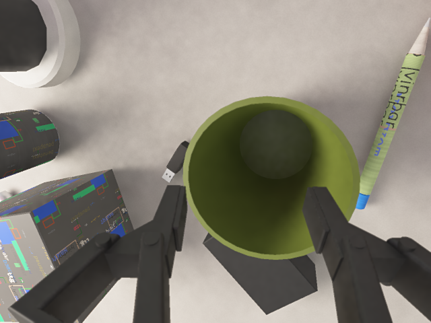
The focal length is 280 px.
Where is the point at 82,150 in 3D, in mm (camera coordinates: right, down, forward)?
(-127, -11, 266)

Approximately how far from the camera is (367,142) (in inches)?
7.77

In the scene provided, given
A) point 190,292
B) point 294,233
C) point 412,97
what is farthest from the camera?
point 190,292

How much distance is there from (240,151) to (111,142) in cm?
12.1

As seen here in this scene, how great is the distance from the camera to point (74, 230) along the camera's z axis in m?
0.211

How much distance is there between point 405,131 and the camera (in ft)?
0.620

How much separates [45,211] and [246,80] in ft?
0.561

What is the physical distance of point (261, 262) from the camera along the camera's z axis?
0.212 m

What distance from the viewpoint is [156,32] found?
0.701 ft

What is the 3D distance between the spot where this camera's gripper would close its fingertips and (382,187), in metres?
0.143

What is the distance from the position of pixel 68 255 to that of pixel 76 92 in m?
0.140

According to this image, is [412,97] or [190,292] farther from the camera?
[190,292]

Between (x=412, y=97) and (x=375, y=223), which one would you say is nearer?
(x=412, y=97)

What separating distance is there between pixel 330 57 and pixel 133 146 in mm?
175

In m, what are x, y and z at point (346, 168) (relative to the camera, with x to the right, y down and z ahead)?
(0.063, 0.004, 0.132)

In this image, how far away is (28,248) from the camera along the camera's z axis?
0.192 meters

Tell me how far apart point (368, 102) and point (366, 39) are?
0.041 metres

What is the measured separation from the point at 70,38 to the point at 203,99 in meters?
0.118

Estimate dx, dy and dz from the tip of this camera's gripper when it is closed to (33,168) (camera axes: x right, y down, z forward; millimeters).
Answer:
(-203, -7, 177)

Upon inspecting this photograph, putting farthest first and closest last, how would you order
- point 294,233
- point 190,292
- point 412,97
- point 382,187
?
point 190,292 > point 382,187 > point 412,97 > point 294,233

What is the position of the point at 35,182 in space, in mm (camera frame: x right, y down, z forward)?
(-193, 23, 295)

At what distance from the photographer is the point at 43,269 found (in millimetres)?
195

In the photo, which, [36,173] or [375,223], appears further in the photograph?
[36,173]

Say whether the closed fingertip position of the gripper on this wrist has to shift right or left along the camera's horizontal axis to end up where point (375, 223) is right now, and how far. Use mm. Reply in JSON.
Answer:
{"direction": "right", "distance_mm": 111}

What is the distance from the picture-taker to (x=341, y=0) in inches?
6.95

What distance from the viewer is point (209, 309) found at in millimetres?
283

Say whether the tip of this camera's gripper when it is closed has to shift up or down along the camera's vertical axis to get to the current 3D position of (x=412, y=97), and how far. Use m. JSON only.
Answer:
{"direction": "up", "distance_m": 0.057}
